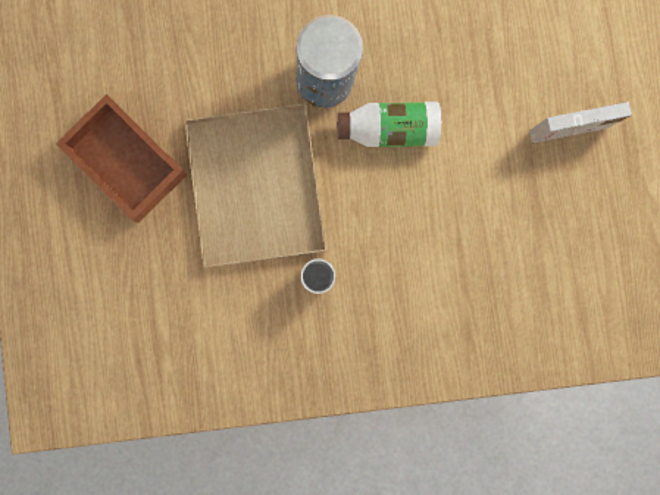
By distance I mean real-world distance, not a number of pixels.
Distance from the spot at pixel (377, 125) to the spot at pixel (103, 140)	12.1 in
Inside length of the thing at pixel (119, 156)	4.1 in
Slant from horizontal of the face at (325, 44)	0 degrees
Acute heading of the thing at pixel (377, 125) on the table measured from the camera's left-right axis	1 degree
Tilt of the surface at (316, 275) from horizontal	1 degree
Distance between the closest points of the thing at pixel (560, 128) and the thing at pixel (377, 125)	4.3 in
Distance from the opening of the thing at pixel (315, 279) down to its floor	2.2 in
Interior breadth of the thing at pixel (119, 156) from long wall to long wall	2.5 in
